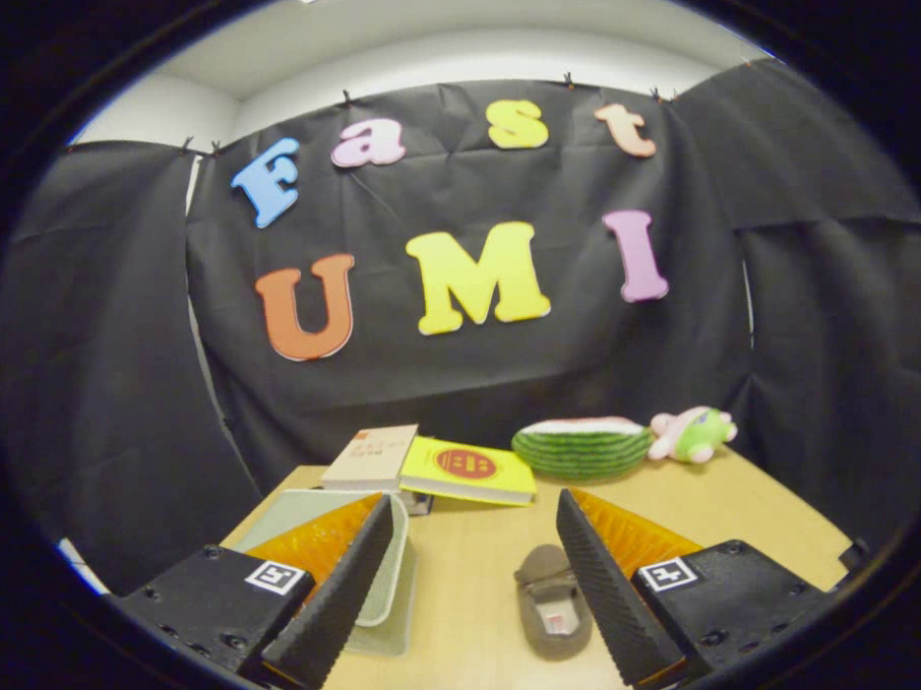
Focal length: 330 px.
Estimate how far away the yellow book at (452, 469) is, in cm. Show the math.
Real size ≈ 25.8 cm
Endpoints: (404, 461), (534, 483)
Size in the image = sqrt((534 - 404)^2 + (483 - 461)^2) = 132 px
Depth = focal length * real size / size in the image = 330 * 25.8 / 132 = 64.5 cm
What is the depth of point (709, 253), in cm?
80.8
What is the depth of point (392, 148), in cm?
82.7
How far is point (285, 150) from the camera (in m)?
0.821
